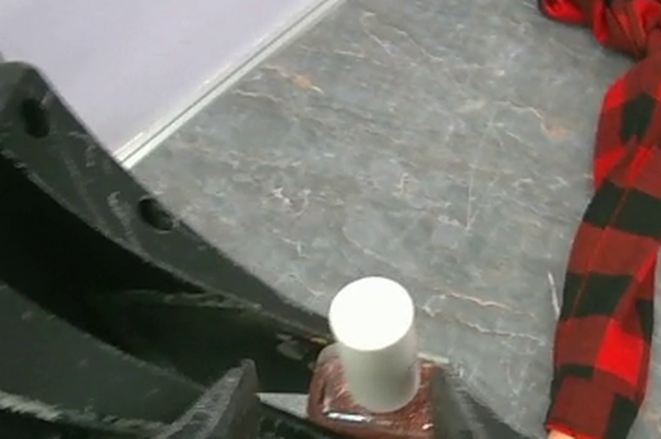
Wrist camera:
Give your best guess for how wide the white cap is. In inches, please. 0.6 in
I'd like the distance from the camera to the bottle. In inches, please. 5.7 in
